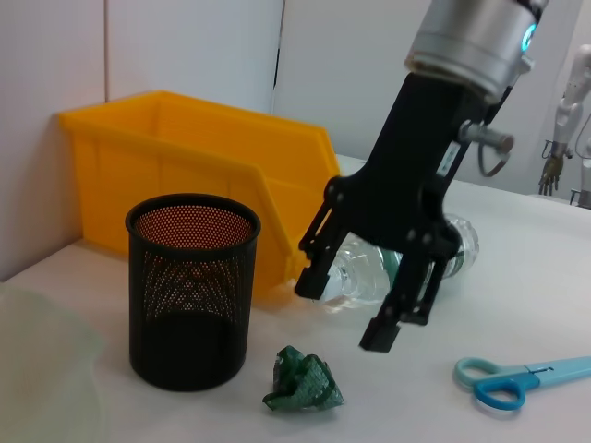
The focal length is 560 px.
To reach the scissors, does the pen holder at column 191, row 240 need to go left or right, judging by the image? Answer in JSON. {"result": "right"}
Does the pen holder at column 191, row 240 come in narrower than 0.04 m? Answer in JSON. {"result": false}
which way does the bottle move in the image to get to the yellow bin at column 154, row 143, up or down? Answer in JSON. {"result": "up"}
